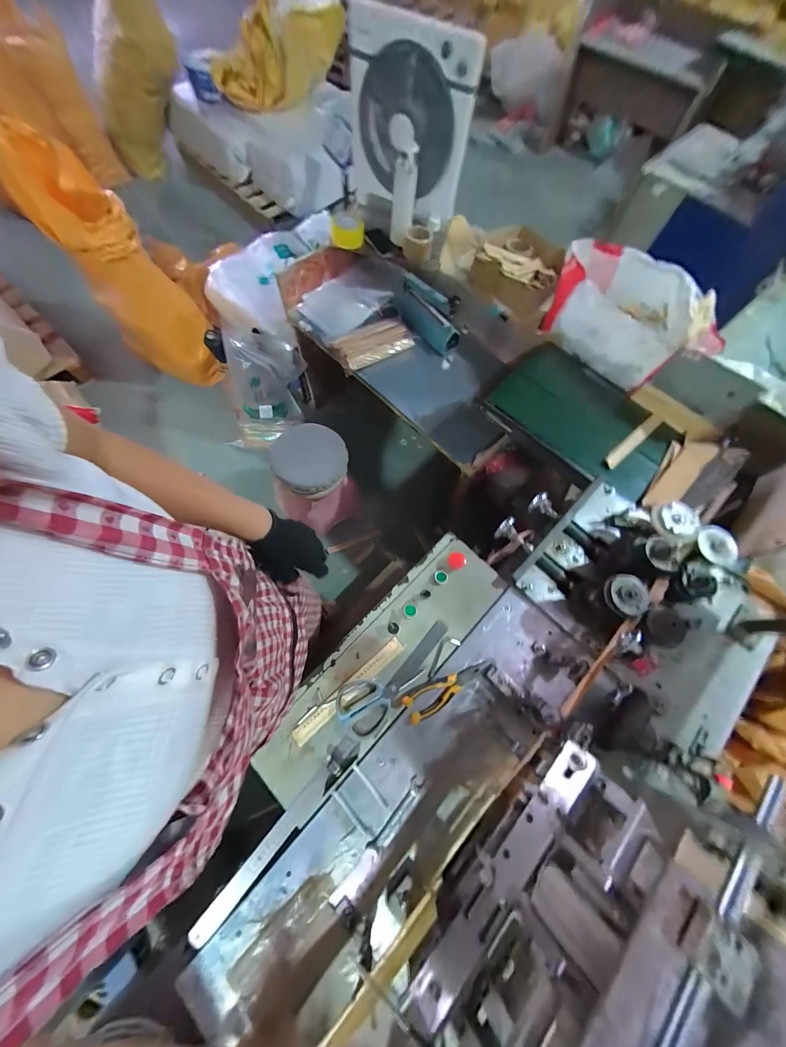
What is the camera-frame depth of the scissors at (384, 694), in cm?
65.0
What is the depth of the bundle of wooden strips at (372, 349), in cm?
114.3
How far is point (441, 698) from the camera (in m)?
0.63
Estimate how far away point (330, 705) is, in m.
0.64
